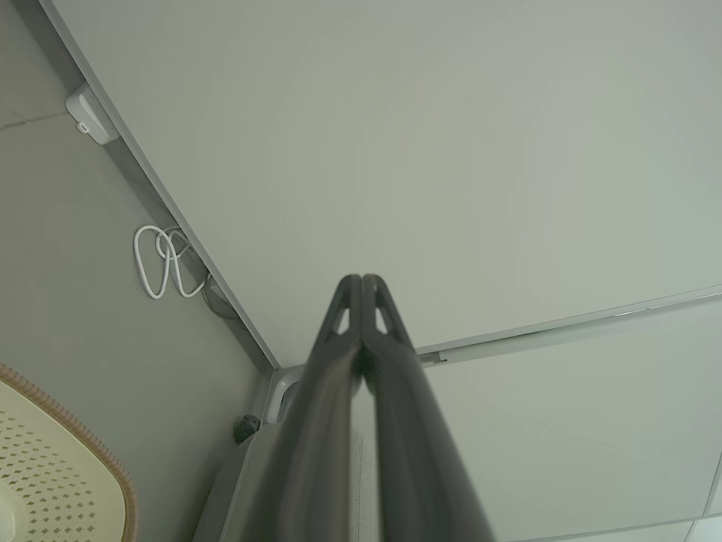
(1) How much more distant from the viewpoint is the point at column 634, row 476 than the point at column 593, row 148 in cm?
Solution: Around 48.5 centimeters deeper.
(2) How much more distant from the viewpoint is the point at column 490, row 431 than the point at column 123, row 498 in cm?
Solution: Around 66.0 centimeters deeper.
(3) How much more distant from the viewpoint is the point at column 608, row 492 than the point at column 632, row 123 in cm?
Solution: Around 57.7 centimeters deeper.
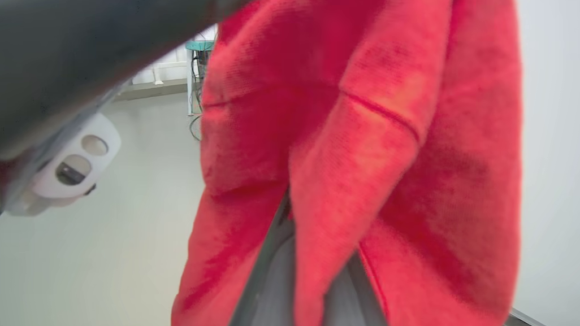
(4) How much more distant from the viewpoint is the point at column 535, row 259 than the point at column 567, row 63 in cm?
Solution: Around 10.9 centimeters deeper.
